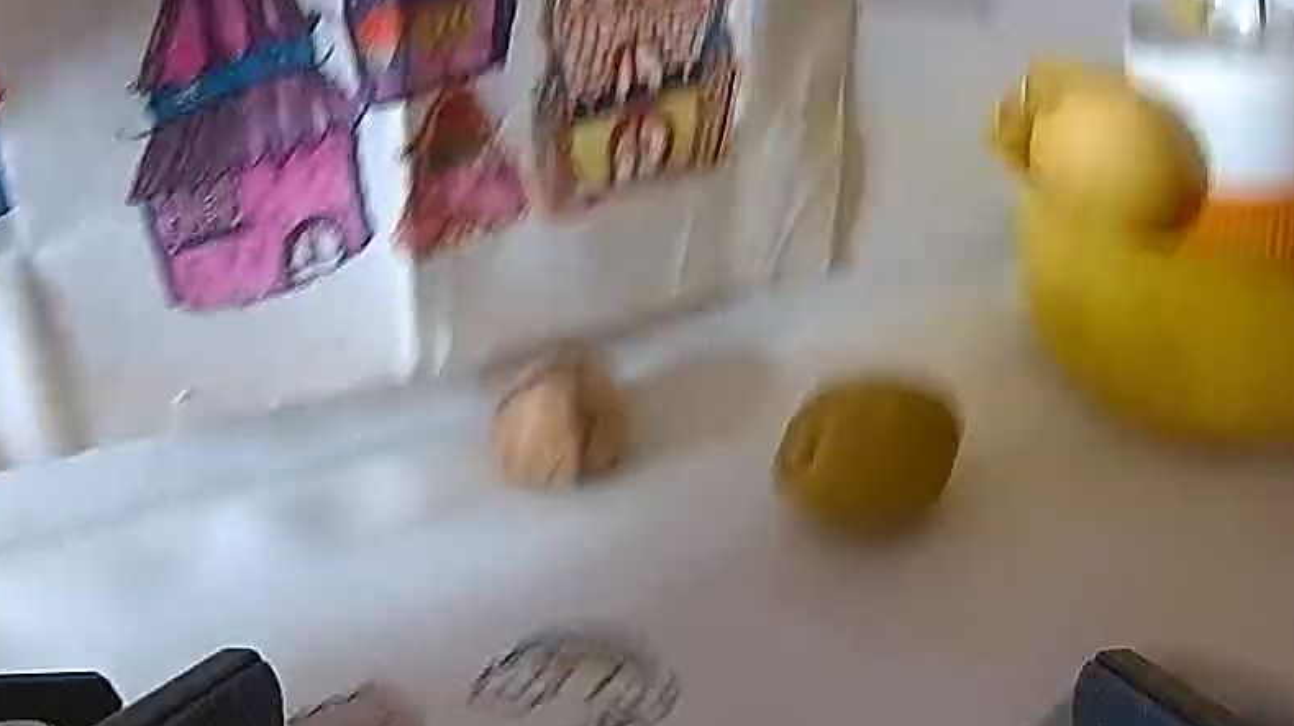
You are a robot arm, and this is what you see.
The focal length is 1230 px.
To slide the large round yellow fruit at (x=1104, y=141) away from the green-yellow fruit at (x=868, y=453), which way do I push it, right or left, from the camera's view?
right
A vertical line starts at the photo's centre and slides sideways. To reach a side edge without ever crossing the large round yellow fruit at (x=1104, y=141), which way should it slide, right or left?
left
